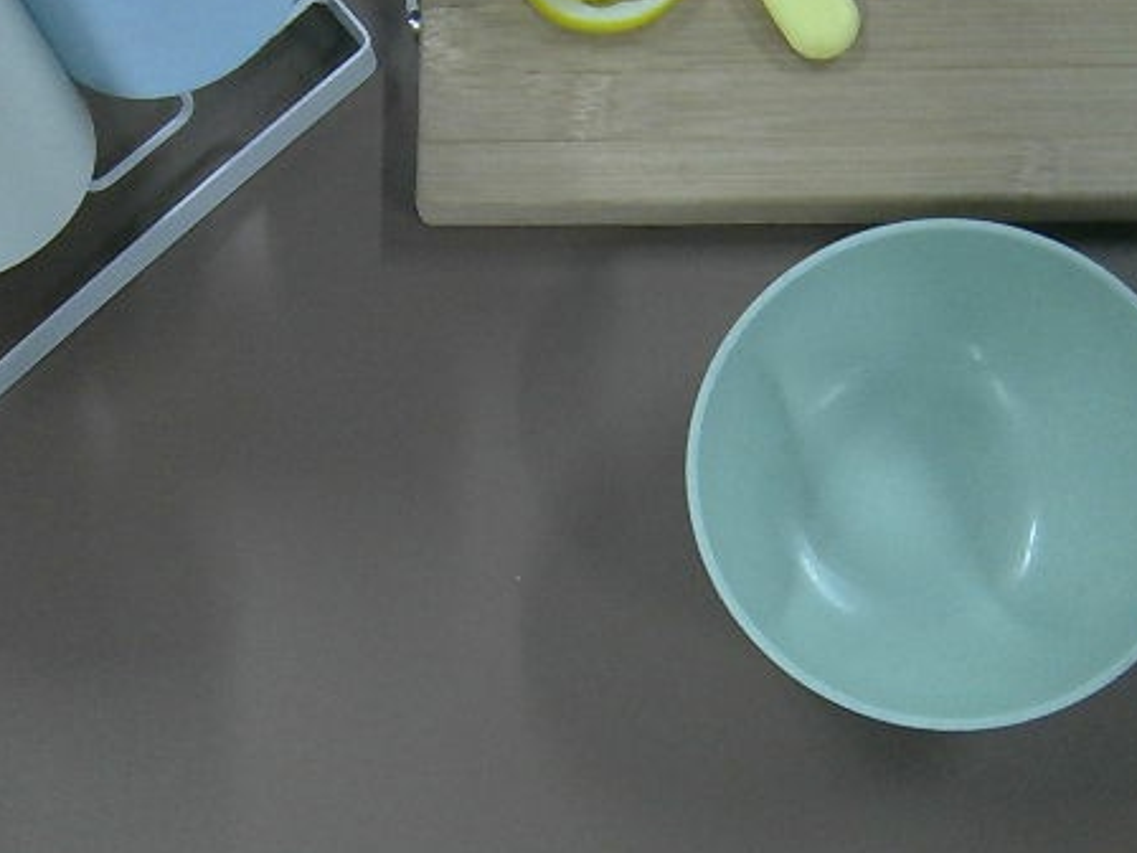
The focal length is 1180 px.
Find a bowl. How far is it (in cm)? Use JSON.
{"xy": [950, 437], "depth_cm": 36.2}
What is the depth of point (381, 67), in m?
0.388
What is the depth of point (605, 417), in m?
0.374
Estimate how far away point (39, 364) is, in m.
0.389
